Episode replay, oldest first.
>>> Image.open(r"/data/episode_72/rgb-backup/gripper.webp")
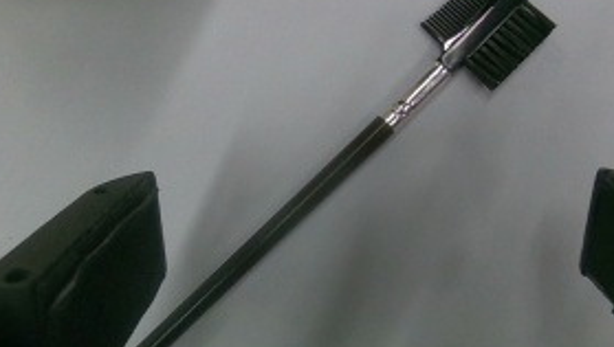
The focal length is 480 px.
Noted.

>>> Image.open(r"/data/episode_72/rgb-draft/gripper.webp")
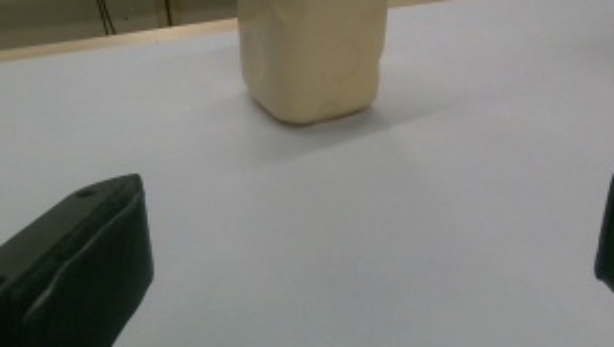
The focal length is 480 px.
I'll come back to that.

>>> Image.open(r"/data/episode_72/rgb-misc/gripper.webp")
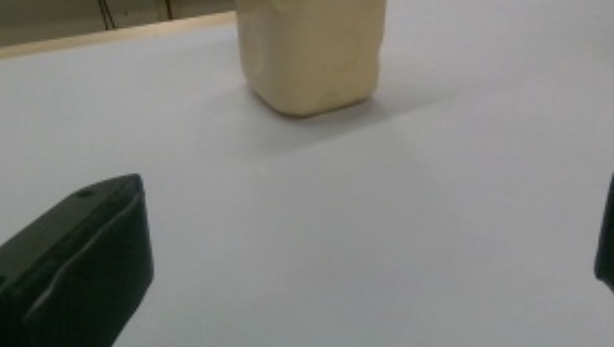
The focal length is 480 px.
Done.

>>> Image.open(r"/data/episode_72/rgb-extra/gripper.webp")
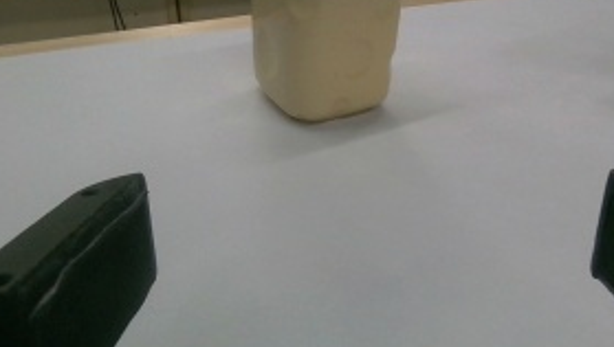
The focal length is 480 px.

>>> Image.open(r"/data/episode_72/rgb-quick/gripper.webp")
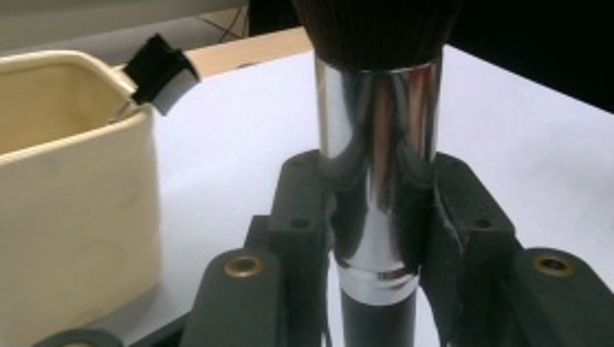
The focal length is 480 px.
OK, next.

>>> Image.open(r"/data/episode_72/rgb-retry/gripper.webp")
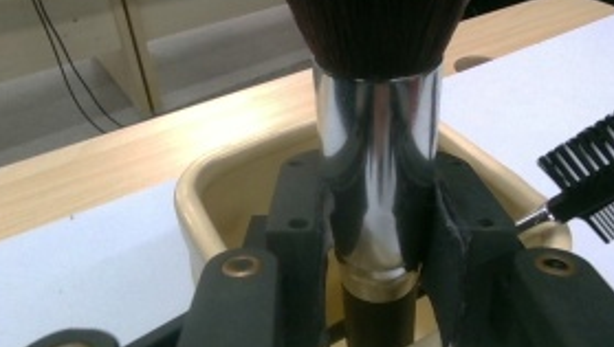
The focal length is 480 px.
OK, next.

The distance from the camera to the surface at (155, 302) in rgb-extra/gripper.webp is 20.4 centimeters.
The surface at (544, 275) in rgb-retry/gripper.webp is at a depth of 6.7 centimeters.
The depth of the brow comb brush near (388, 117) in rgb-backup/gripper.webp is 12.3 centimeters.
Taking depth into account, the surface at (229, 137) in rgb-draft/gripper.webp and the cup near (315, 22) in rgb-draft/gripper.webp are 9.1 centimeters apart.
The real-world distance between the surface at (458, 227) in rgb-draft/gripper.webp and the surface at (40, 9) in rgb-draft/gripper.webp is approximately 140.4 centimeters.
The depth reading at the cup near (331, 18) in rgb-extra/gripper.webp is 27.8 centimeters.
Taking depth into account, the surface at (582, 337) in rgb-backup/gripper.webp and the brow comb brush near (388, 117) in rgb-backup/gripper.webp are 7.7 centimeters apart.
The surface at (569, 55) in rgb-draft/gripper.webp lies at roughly 43.9 centimeters from the camera.
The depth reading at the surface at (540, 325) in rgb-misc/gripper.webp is 18.9 centimeters.
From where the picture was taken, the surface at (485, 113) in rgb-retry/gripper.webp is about 33.9 centimeters away.
